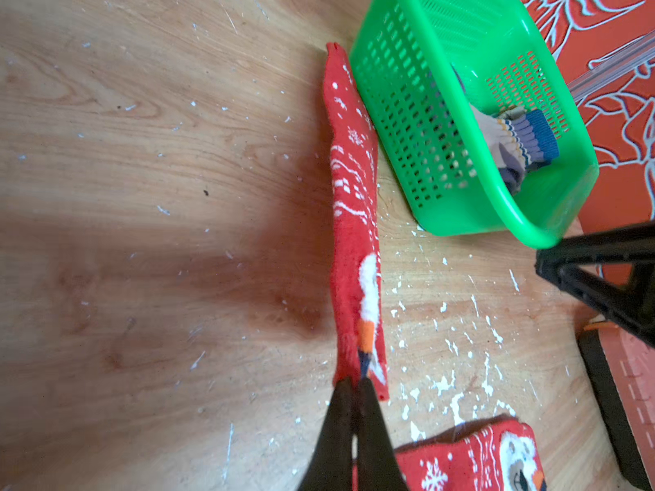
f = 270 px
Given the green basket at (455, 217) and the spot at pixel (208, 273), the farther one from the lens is the green basket at (455, 217).
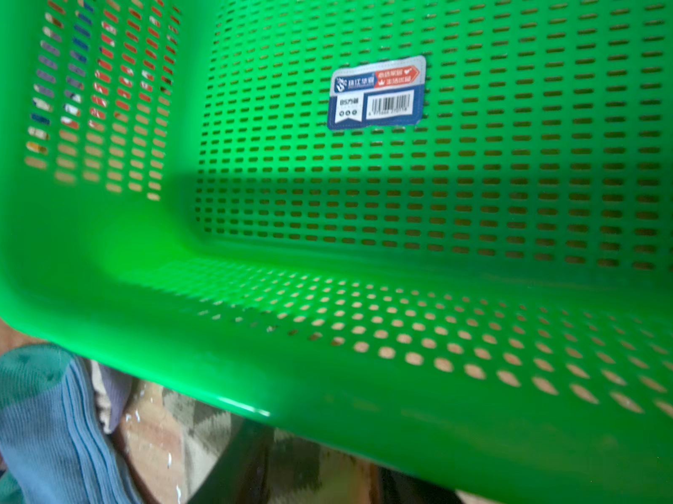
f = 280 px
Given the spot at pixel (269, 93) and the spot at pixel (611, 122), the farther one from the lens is the spot at pixel (269, 93).
